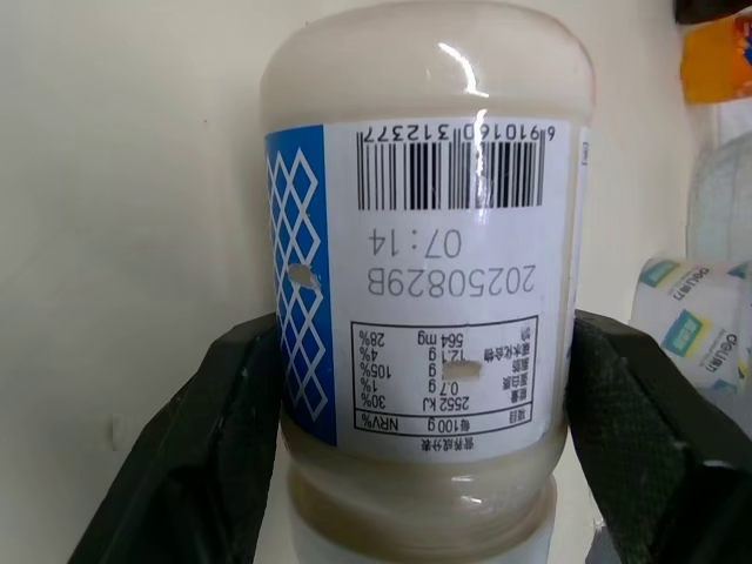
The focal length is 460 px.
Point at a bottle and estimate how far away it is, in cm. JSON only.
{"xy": [427, 122], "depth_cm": 6.1}
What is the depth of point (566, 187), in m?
0.07
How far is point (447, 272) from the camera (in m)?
0.06
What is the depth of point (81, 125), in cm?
7.9
